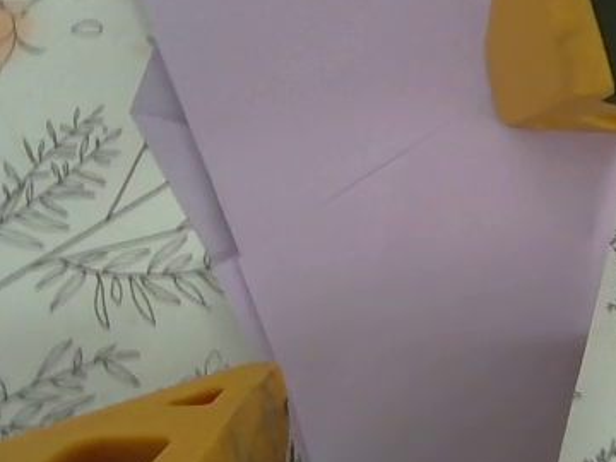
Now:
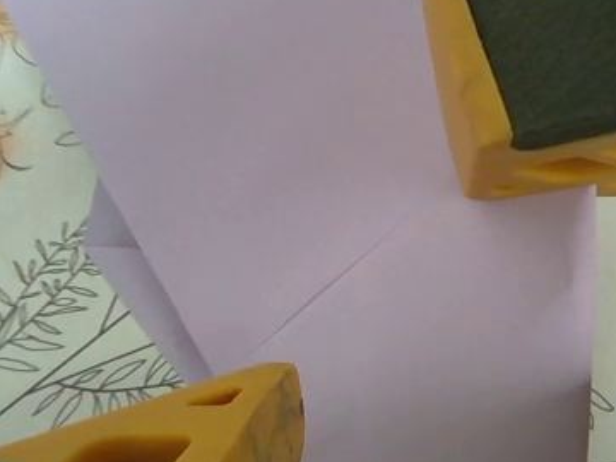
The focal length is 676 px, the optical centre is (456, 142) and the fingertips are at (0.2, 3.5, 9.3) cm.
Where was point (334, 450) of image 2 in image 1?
[336, 343]
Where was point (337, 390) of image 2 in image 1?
[349, 283]
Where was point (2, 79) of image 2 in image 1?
out of view
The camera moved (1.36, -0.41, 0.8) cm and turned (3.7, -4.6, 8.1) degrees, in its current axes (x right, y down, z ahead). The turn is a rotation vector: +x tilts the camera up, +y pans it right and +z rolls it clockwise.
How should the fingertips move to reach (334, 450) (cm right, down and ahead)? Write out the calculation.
In image 1: (336, 343)
Lens distortion: small
Without the rotation = (336, 343) rotated by (-3.7, 4.6, -8.1) degrees = (422, 401)
Shift in x = 422 - 334 = 88 px
Pixels from centre = 422 - 456 = -34 px
Depth = (focal length × move right - pixels from centre × move ahead) / shift = (676 × 1.36 - (-34) × 0.8) / 88 = (919.36 - (-27.2)) / 88 = 946.56 / 88 = 10.8 cm
Right of the camera = (x - centre x) × depth / focal length = (334 - 456) × 10.8 / 676 = -1.9 cm
Down from the camera = (y - centre y) × depth / focal length = (450 - 142) × 10.8 / 676 = 4.9 cm
Offset = (right, down, depth) - fingertips = (-1.9, 4.9, 10.8) - (0.2, 3.5, 9.3) = (-2.1, 1.4, 1.5) cm
Is that point where the fingertips would close? no
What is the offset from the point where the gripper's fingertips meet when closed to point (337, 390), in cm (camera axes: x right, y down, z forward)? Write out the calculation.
In image 1: (349, 283)
Lens distortion: small
Without the rotation = (349, 283) rotated by (-3.7, 4.6, -8.1) degrees = (427, 338)
Shift in x = 427 - 337 = 90 px
Pixels from centre = 427 - 456 = -29 px
Depth = (focal length × move right - pixels from centre × move ahead) / shift = (676 × 1.36 - (-29) × 0.8) / 90 = (919.36 - (-23.2)) / 90 = 942.56 / 90 = 10.5 cm
Right of the camera = (x - centre x) × depth / focal length = (337 - 456) × 10.5 / 676 = -1.8 cm
Down from the camera = (y - centre y) × depth / focal length = (390 - 142) × 10.5 / 676 = 3.9 cm
Offset = (right, down, depth) - fingertips = (-1.8, 3.9, 10.5) - (0.2, 3.5, 9.3) = (-2.0, 0.4, 1.2) cm
Is that point where the fingertips would close? maybe
